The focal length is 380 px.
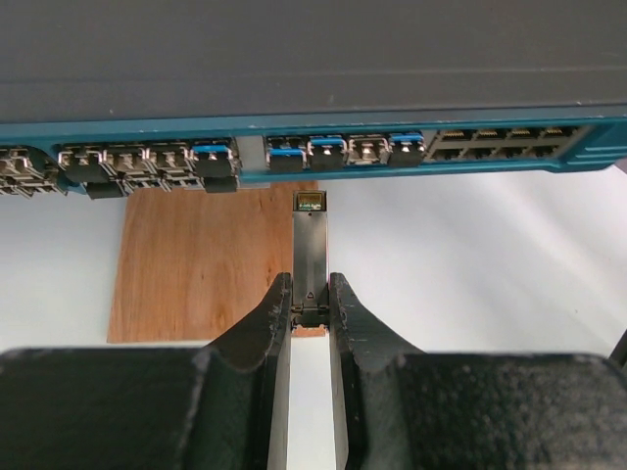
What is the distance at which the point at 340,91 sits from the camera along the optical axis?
13.2 cm

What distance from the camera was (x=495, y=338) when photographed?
42.6cm

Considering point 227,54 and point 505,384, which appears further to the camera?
point 227,54

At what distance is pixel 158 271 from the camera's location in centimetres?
40.4

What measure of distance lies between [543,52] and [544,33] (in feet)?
0.033

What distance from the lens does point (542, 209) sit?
489 millimetres

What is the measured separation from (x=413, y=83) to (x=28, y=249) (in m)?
0.443

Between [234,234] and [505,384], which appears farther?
[234,234]

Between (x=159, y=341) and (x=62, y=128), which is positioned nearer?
(x=62, y=128)

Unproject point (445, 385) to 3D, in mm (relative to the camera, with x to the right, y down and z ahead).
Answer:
(11, 12, 32)

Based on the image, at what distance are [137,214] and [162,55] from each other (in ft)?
1.068

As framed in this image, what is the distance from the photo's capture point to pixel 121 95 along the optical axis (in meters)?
0.126

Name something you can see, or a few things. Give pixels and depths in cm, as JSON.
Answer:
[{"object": "ports", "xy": [325, 148], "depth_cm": 13.4}, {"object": "plug", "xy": [310, 244], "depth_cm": 14.4}]

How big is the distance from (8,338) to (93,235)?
12.6cm

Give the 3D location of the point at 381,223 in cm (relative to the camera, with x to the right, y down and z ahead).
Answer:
(7.8, -1.7, 45.9)

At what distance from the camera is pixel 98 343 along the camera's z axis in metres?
0.382

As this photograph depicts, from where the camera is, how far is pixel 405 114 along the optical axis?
0.131 metres

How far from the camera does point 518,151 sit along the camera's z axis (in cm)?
16.4
